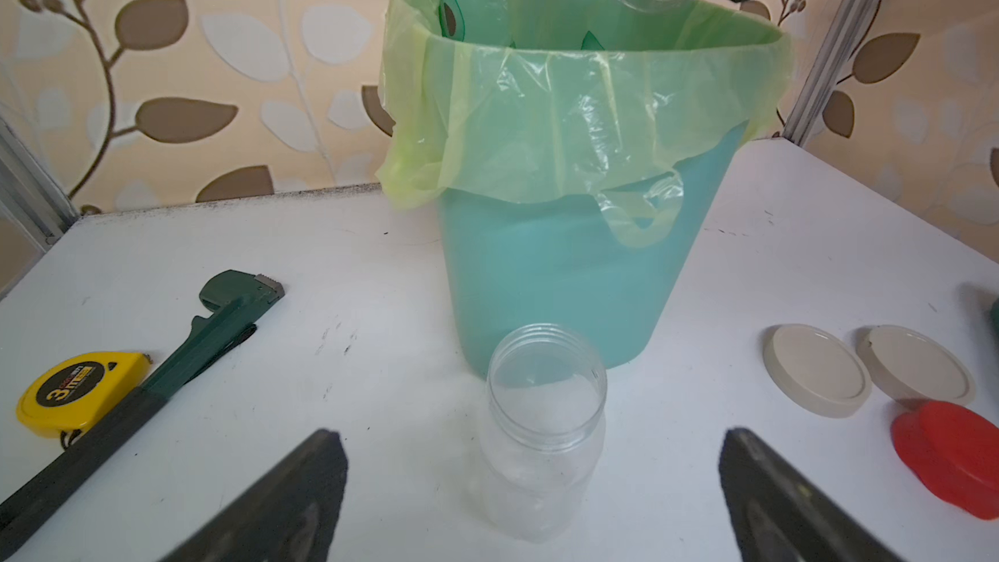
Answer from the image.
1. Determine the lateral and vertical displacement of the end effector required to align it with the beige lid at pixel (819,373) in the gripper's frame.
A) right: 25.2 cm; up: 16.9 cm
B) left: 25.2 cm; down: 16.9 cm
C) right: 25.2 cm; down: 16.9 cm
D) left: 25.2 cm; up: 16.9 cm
C) right: 25.2 cm; down: 16.9 cm
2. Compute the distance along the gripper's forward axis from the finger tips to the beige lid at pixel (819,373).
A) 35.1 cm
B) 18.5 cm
B) 18.5 cm
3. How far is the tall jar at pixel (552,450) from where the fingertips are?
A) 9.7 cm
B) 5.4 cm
A) 9.7 cm
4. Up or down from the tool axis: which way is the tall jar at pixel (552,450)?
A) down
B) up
A) down
